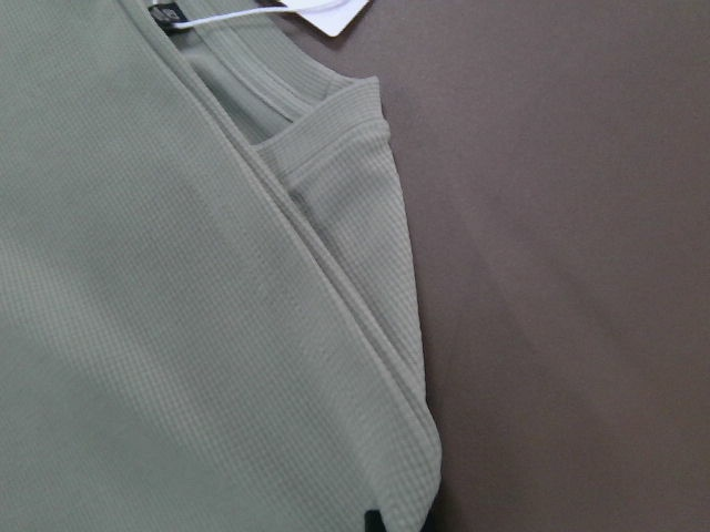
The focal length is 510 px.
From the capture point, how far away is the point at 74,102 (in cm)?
21.2

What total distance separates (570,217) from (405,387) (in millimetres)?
83

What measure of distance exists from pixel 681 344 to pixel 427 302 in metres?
0.084

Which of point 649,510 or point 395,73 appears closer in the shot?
point 649,510

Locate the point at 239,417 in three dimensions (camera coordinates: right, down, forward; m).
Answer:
(-0.039, 0.051, 0.172)

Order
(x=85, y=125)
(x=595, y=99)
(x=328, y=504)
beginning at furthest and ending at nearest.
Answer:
(x=85, y=125)
(x=595, y=99)
(x=328, y=504)

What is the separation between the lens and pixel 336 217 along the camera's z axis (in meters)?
0.188

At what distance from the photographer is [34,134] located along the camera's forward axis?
21.3 cm

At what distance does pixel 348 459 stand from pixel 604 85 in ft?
0.519

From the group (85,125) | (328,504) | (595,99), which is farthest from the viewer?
(85,125)

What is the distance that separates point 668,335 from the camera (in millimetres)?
169

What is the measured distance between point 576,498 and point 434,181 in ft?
0.382

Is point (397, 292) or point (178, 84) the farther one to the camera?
point (178, 84)

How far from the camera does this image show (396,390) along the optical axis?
0.523 ft

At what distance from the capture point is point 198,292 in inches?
7.38

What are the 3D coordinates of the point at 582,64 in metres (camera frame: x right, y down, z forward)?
(0.083, -0.073, 0.188)

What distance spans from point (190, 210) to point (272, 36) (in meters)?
0.078

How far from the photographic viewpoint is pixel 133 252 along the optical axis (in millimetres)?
195

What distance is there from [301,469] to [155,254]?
95 millimetres

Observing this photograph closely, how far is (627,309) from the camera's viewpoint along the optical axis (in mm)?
172

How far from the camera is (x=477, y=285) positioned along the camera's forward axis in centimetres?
18.0

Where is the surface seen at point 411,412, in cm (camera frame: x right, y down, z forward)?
(1.7, 4.5, 15.7)

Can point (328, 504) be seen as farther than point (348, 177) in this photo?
No
